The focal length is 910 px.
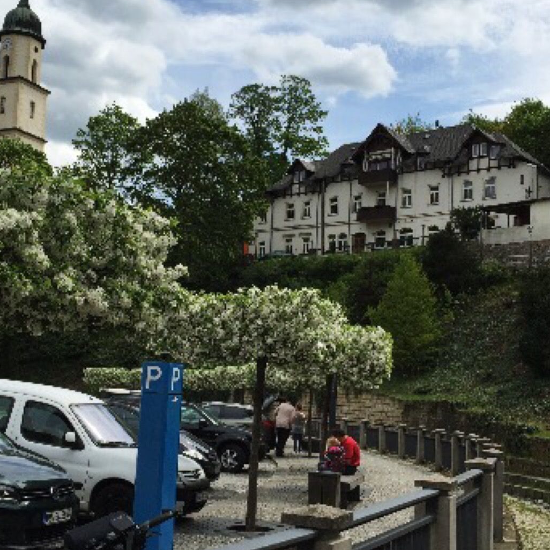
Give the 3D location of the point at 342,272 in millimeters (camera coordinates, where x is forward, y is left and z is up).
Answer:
(59008, -4332, 153)

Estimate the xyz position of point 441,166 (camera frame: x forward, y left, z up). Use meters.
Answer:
(68.63, -12.40, 8.09)

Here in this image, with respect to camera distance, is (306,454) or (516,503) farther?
(306,454)

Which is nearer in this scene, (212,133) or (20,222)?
(20,222)

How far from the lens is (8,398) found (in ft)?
44.0

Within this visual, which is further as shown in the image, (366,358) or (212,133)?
(212,133)

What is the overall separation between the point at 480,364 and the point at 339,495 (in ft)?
99.7

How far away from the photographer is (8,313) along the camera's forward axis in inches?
310

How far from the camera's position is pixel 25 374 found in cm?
5754

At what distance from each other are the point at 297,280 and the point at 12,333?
2039 inches

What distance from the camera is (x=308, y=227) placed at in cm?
7685

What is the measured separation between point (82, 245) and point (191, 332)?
7.21 meters

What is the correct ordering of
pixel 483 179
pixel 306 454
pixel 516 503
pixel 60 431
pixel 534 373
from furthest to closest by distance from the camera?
pixel 483 179 → pixel 534 373 → pixel 306 454 → pixel 516 503 → pixel 60 431

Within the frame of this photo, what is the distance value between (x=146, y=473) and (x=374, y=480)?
12335 mm

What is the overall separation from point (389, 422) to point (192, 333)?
26627mm

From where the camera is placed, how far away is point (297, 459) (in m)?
27.7

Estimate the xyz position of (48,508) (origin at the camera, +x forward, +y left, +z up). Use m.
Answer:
(10.07, 2.53, -2.61)

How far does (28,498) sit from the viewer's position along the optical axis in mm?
9892

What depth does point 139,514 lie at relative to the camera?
981 centimetres

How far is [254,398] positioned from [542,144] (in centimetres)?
6915

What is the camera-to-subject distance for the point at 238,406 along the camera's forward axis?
91.2ft

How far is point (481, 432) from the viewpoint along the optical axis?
32011 mm

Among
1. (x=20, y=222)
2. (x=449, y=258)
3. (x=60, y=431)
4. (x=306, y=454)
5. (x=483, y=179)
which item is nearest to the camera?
(x=20, y=222)
